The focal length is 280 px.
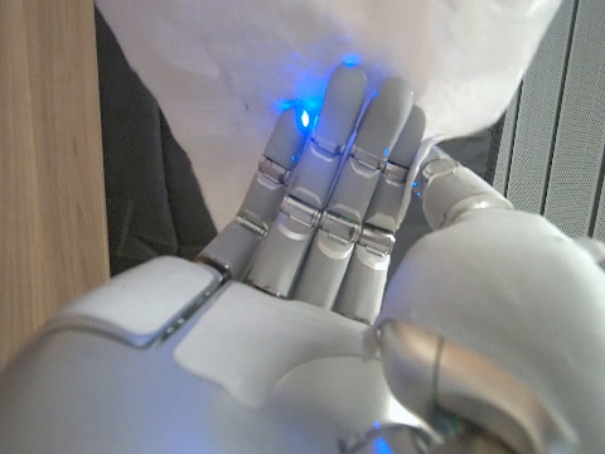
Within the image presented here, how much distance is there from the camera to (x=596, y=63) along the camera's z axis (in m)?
0.90

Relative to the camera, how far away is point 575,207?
992mm

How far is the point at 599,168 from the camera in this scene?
90.9 centimetres

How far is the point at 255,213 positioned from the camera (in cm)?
11.4

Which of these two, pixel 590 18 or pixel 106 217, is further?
pixel 590 18

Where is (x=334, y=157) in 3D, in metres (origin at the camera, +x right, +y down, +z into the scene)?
(0.013, -0.025, 0.109)

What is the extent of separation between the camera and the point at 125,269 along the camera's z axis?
530 millimetres

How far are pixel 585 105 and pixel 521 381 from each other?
4.663 ft

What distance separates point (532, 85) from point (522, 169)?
12.81 inches

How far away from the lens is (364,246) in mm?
108

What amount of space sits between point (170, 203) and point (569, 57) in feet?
4.73

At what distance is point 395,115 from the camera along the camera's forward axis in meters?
0.10

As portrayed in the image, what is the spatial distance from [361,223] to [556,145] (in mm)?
1428

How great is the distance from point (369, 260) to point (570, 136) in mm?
1401

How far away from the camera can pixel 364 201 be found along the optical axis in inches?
4.21

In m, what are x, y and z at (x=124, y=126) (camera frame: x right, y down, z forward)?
(-0.286, -0.150, 0.495)

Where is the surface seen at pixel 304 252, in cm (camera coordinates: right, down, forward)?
(0.1, 0.9, 10.6)

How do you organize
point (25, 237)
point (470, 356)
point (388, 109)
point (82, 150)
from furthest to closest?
1. point (82, 150)
2. point (25, 237)
3. point (388, 109)
4. point (470, 356)

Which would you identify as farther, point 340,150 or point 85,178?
point 85,178

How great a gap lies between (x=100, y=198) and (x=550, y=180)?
4.924 ft

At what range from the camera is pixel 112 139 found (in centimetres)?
49.4

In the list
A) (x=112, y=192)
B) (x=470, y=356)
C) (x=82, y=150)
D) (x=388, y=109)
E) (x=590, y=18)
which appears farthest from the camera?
(x=590, y=18)

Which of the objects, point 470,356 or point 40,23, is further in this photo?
point 40,23
